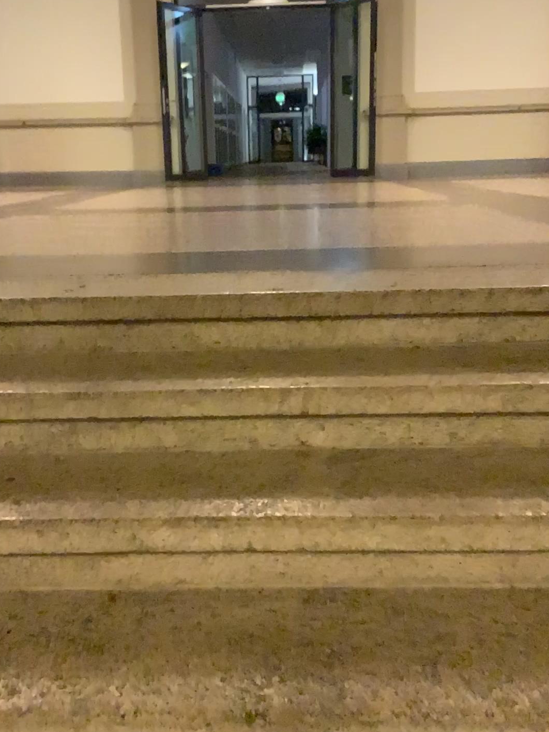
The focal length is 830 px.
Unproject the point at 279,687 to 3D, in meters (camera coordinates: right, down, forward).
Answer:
(0.01, 0.49, 1.28)

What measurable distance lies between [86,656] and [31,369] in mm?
878

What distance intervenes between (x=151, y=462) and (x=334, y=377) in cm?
44

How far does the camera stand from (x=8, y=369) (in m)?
2.03

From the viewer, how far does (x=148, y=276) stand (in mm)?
2247

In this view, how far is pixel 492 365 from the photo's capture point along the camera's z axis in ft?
6.44

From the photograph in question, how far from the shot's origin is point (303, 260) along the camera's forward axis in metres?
2.48

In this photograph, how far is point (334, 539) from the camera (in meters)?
1.54

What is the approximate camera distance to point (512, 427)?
1816 mm

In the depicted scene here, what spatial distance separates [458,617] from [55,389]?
97cm

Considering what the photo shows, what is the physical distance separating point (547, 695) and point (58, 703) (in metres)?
0.73

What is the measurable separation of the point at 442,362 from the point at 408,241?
1167mm

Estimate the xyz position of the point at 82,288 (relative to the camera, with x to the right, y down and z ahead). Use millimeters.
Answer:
(-512, -207, 2177)

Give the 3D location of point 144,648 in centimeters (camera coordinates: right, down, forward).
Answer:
(-22, 47, 138)

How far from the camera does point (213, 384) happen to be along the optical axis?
183cm

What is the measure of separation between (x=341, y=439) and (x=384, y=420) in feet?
0.34

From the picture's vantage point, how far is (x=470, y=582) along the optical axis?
1.55 meters

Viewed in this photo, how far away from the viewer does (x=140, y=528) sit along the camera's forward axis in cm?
154
